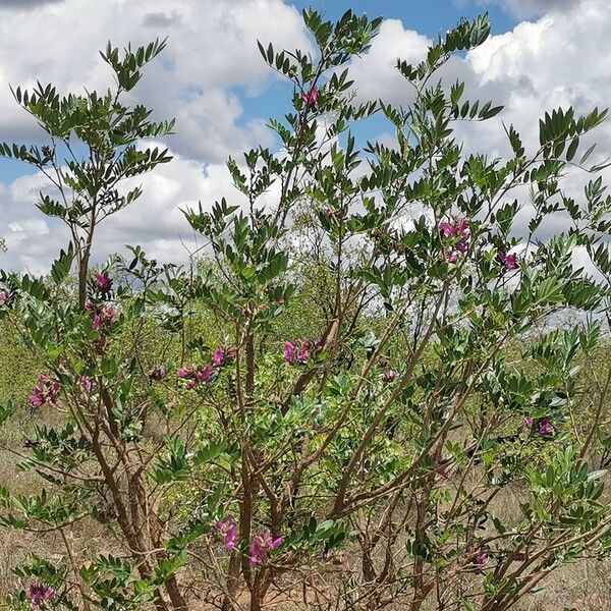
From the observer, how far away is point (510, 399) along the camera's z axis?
2.41 metres

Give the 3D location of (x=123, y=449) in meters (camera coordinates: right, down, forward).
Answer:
(-0.59, 0.47, 2.60)

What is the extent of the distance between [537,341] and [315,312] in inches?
318

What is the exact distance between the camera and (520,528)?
9.11 feet

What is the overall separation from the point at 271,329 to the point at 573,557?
122 cm

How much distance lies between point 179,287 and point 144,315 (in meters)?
0.47

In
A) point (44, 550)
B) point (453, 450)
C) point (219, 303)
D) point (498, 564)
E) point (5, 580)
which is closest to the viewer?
point (219, 303)

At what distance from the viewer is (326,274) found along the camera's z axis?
27.5 feet

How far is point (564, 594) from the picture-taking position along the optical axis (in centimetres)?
614

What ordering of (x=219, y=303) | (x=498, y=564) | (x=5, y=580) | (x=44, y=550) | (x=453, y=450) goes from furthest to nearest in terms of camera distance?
(x=44, y=550) → (x=5, y=580) → (x=498, y=564) → (x=453, y=450) → (x=219, y=303)

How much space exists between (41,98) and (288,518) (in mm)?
1597

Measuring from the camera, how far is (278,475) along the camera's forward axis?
2.80 metres

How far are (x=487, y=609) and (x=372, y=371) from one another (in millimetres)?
894

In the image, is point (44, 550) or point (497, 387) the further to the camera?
point (44, 550)

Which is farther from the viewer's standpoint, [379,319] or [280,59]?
[379,319]

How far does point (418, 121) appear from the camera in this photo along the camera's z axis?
7.87 ft

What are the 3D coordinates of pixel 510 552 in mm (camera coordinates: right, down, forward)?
(737, 886, 2879)

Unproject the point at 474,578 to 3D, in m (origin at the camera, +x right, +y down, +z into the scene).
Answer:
(0.91, 1.47, 4.31)

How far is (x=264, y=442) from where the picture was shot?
2.24 meters

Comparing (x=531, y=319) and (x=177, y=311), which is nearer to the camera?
(x=531, y=319)

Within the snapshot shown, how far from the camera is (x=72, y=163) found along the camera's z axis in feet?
8.22

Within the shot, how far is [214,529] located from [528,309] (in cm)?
120

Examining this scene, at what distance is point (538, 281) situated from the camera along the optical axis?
2188 mm
